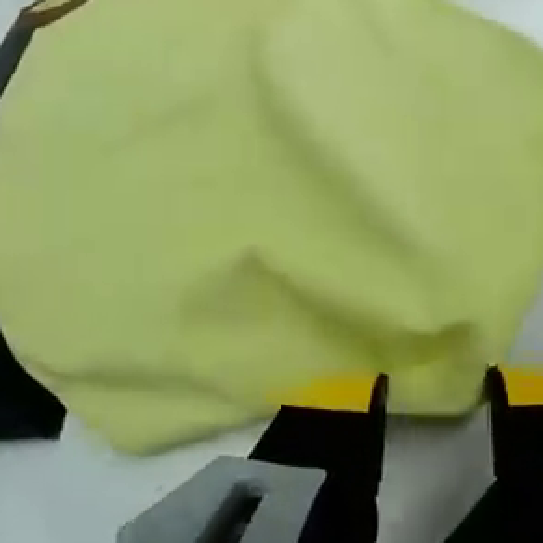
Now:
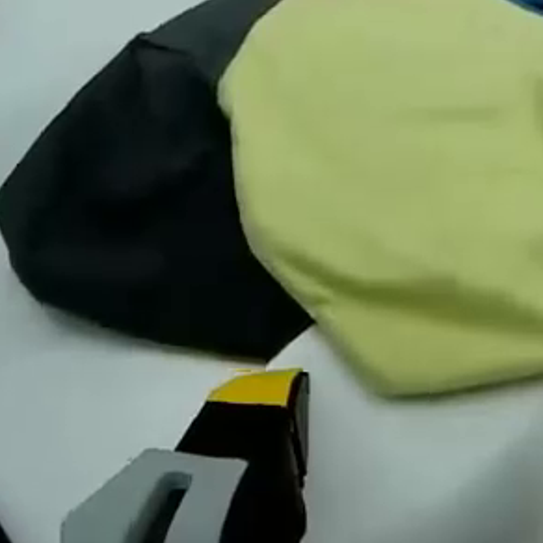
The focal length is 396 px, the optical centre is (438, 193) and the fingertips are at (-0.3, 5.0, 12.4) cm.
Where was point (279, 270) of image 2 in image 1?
[28, 368]
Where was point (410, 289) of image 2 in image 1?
[102, 369]
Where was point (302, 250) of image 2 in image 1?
[32, 348]
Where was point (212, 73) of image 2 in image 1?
out of view
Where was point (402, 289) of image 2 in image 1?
[97, 370]
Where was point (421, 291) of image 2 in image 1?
[111, 369]
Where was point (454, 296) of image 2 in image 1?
[138, 368]
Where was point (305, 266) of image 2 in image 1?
[34, 363]
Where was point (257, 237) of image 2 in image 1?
[9, 344]
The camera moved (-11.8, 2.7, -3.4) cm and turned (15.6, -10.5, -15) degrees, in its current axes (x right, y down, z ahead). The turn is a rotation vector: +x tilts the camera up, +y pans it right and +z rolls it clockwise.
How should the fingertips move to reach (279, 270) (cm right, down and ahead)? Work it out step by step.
Same point in image 1: (28, 368)
Lens distortion: too large to triangulate
Depth ≈ 13.3 cm
Right of the camera ≈ -5.7 cm
Down from the camera ≈ 2.8 cm
From the fingertips = (right, down, depth) - fingertips = (-5.7, 2.8, 13.3) - (-0.3, 5.0, 12.4) = (-5.4, -2.2, 0.9) cm
Between the fingers? no
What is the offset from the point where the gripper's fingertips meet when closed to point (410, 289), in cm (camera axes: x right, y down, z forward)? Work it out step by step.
Same point in image 1: (102, 369)
Lens distortion: too large to triangulate
Depth ≈ 14.0 cm
Right of the camera = (x - centre x) * depth / focal length = (410 - 438) * 14.0 / 396 = -1.0 cm
Down from the camera = (y - centre y) * depth / focal length = (289 - 193) * 14.0 / 396 = 3.4 cm
From the fingertips = (right, down, depth) - fingertips = (-1.0, 3.4, 14.0) - (-0.3, 5.0, 12.4) = (-0.7, -1.6, 1.6) cm
Between the fingers? no
